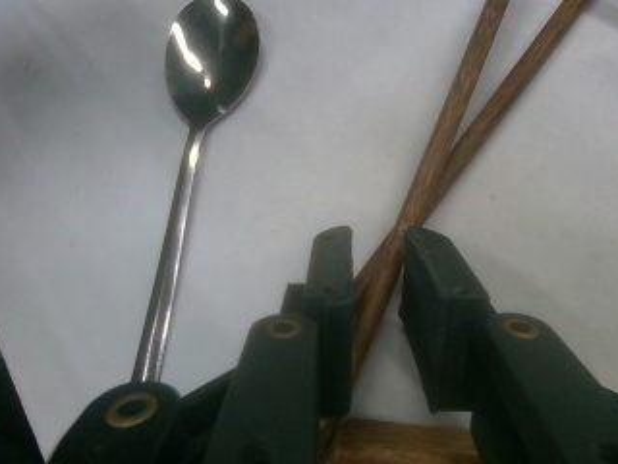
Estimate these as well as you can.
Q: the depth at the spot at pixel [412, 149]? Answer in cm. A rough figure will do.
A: 13
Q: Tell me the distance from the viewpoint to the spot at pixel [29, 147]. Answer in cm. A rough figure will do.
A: 17
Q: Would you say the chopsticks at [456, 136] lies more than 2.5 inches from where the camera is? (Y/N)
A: Y
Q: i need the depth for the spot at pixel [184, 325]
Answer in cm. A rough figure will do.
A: 13
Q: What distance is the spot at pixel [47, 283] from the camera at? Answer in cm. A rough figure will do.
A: 14
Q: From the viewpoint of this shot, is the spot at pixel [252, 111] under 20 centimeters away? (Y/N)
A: Y
